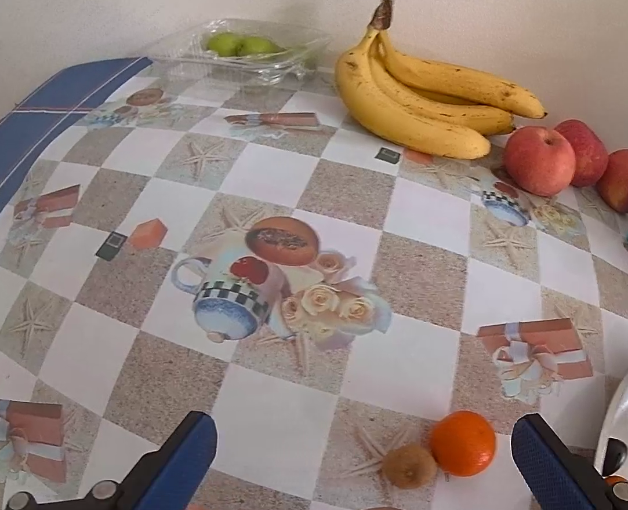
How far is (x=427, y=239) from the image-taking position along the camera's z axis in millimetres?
253

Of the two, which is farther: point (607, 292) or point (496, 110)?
point (496, 110)

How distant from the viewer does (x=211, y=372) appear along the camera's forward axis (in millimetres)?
194

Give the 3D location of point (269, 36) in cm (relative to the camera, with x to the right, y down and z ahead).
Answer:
(-6.5, -28.0, 39.2)

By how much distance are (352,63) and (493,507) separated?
380 millimetres

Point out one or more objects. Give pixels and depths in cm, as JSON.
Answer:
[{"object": "small brown kiwi", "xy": [409, 465], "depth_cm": 14.7}]

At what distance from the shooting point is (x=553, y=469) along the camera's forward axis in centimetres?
6.3

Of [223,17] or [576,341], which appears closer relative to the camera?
[576,341]

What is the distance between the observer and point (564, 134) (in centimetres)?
30.8

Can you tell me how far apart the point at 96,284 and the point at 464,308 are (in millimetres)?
262

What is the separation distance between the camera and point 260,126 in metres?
0.329

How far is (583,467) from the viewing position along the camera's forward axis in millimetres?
58

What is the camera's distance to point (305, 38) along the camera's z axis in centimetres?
37.9

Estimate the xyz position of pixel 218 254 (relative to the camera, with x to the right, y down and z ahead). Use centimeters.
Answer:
(-6.6, -0.2, 24.2)

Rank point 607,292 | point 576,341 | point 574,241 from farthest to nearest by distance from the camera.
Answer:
point 574,241
point 607,292
point 576,341

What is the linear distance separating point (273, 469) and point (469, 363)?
0.135m

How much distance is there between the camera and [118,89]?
39.6cm

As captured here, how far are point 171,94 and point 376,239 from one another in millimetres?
313
